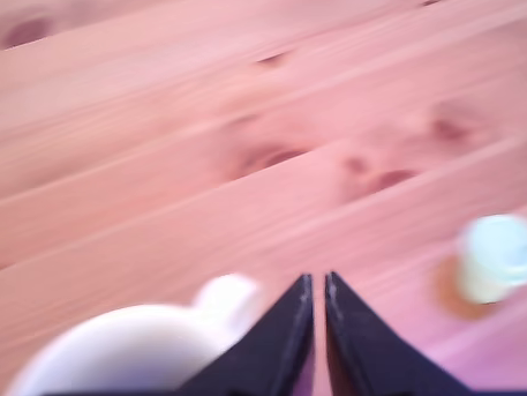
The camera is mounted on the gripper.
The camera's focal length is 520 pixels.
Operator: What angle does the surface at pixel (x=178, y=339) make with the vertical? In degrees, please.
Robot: 25°.
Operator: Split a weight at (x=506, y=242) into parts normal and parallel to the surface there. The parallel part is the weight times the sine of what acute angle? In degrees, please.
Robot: 1°.
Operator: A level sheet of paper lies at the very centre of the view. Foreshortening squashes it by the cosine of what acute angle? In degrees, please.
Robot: 33°.
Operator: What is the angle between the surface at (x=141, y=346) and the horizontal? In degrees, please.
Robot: 71°.
